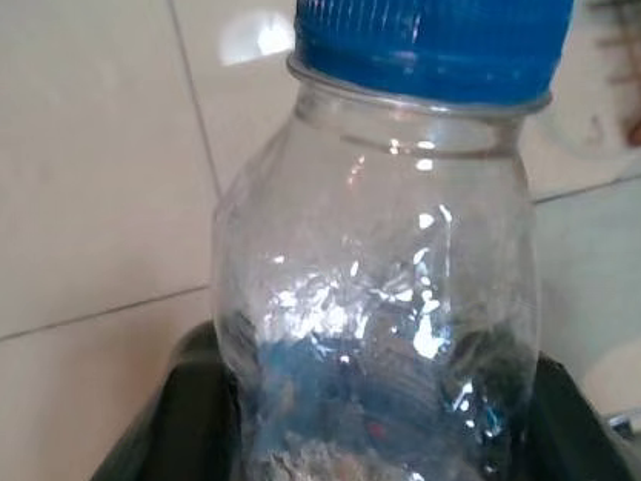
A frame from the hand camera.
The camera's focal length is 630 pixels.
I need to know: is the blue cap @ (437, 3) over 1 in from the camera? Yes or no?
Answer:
Yes.
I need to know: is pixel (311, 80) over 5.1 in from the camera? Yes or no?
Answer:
No.
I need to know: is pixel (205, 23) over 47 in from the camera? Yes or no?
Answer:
No.
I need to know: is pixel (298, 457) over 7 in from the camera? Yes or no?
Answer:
No.
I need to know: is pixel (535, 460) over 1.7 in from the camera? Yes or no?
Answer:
Yes.
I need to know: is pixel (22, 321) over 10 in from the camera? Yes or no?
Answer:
Yes.
